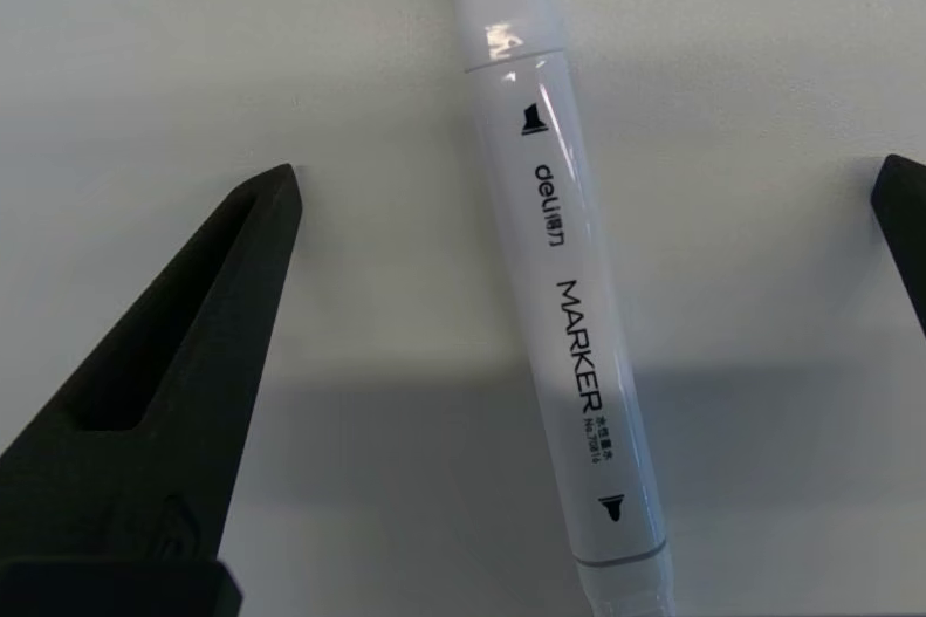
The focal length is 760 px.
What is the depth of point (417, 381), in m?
0.13
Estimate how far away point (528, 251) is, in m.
0.11
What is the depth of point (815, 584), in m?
0.14
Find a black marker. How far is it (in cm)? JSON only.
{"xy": [542, 239], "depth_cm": 11.3}
